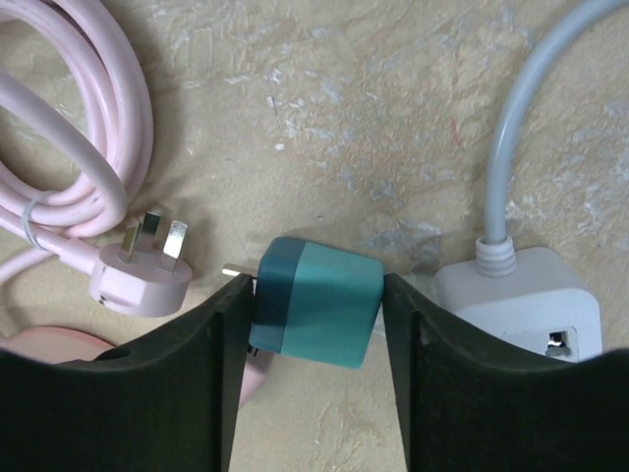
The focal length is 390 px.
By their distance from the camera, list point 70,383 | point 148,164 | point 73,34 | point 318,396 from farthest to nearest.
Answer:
1. point 318,396
2. point 148,164
3. point 73,34
4. point 70,383

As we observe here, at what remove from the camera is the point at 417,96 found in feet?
0.43

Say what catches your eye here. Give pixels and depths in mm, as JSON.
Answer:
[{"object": "pink three-pin plug", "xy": [139, 270], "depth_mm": 144}]

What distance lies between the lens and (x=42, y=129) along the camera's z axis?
0.310 ft

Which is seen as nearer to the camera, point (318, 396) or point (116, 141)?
point (116, 141)

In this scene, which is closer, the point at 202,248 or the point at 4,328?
the point at 202,248

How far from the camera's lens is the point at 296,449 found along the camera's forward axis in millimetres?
206

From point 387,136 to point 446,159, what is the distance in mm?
23

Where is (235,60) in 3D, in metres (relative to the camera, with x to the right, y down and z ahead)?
(-0.030, -0.064, 0.136)

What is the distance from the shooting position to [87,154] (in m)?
0.10

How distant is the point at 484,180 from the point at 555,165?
0.96 inches

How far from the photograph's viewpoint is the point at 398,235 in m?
0.15

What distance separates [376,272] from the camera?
14.3 cm

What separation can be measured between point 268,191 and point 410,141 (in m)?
0.06

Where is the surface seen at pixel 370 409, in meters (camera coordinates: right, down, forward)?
(0.024, 0.082, 0.187)

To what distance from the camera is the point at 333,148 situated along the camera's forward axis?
14.3cm

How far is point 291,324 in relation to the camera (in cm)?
14.3

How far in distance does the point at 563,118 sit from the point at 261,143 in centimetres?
10.5
